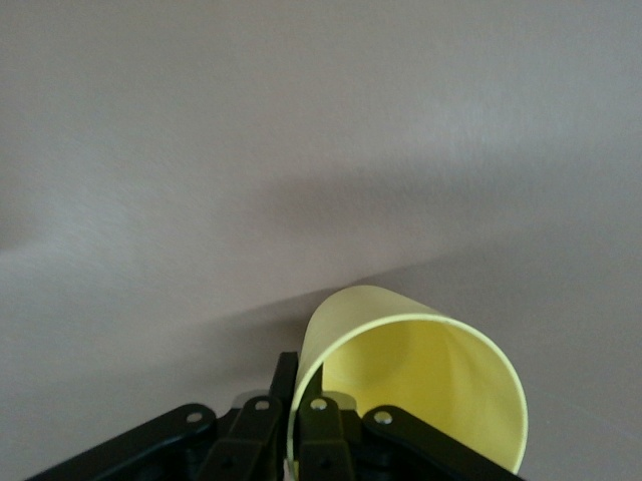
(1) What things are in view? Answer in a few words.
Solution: A yellow cup, black gripper fingers and a grey surface.
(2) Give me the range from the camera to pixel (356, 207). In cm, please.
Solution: ~20.1 centimetres
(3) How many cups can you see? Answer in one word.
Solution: One
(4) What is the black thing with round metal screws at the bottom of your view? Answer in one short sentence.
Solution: It is your gripper.
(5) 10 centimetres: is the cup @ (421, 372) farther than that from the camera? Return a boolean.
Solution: true
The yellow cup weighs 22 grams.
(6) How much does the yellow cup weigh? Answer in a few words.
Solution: 22 grams
